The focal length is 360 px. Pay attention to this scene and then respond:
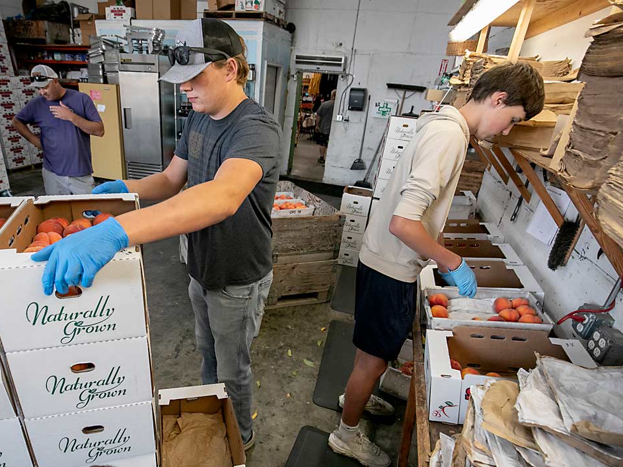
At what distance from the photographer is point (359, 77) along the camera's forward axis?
6668 mm

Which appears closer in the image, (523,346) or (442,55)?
(523,346)

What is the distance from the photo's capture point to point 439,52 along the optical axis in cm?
624

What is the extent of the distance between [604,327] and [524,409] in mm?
1014

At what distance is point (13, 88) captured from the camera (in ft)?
21.4

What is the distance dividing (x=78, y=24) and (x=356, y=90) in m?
5.95

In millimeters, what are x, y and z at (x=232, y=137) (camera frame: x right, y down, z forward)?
(-296, -361, 1353)

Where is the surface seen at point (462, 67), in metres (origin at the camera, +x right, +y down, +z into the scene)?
(0.92, -1.01, 2.19)

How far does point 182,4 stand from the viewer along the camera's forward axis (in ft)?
20.9

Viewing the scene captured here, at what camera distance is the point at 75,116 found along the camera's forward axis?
342 cm

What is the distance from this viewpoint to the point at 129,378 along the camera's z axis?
106 cm

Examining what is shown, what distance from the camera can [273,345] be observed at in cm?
291

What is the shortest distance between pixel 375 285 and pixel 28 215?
1.37m

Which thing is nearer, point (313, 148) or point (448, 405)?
point (448, 405)

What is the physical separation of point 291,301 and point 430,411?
2134 millimetres

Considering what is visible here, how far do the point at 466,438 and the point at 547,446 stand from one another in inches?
8.4

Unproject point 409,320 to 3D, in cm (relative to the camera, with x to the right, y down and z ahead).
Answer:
(47, 42, 172)

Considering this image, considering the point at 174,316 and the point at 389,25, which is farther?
the point at 389,25

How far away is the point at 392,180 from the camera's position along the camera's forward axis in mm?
1658

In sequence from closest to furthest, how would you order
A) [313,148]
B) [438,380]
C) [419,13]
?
1. [438,380]
2. [419,13]
3. [313,148]

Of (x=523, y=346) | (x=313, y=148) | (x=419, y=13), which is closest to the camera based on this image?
(x=523, y=346)

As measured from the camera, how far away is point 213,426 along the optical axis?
5.54 feet

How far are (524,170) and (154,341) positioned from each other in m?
2.80
